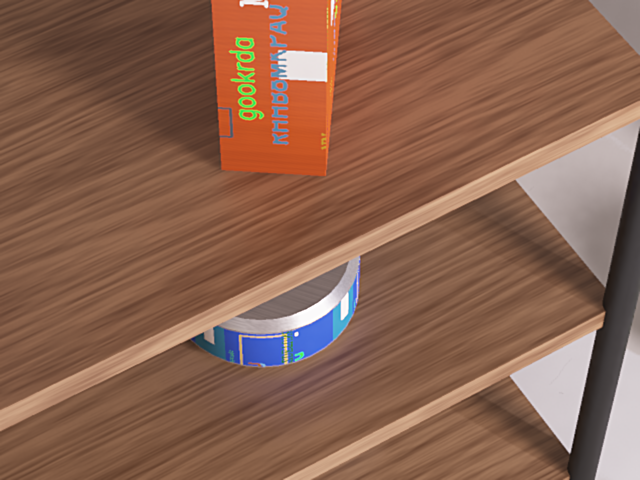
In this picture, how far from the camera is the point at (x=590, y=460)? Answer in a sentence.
The point at (x=590, y=460) lies at roughly 97.2 centimeters from the camera.

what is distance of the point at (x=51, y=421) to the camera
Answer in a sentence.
The scene depth at the point at (x=51, y=421) is 83.7 centimeters.

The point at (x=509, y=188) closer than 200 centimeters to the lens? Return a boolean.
true

